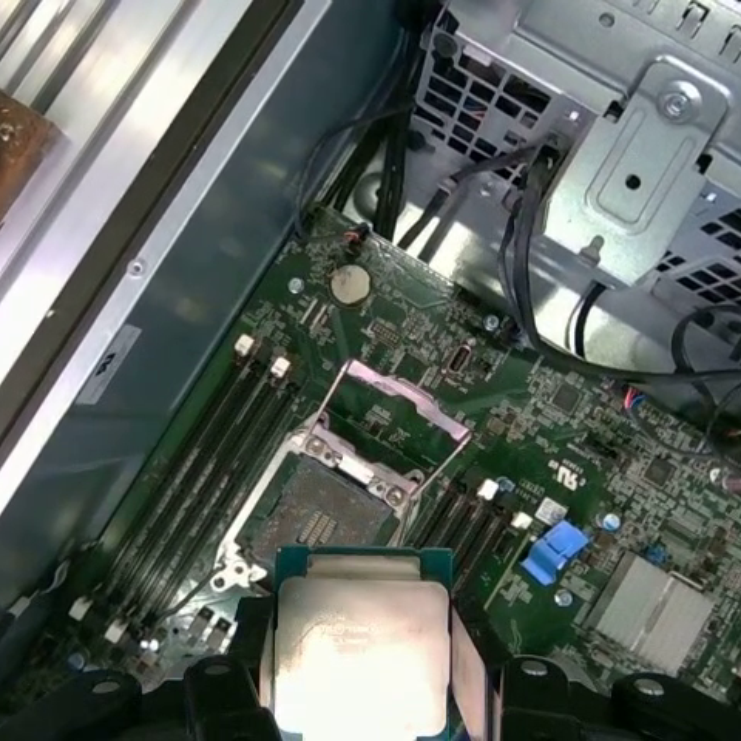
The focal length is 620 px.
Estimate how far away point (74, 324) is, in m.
0.160
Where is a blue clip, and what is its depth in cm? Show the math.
Position in the image: (562, 544)
Endpoints: (533, 575), (574, 527)
Size in pixels = √((574 − 533)² + (575 − 527)²) = 63 px
True size ≈ 3.1 cm
Distance = focal length × true size ÷ size in pixels = 620 × 3.1 ÷ 63 = 30.5 cm
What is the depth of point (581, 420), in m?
0.307
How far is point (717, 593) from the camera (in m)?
0.300
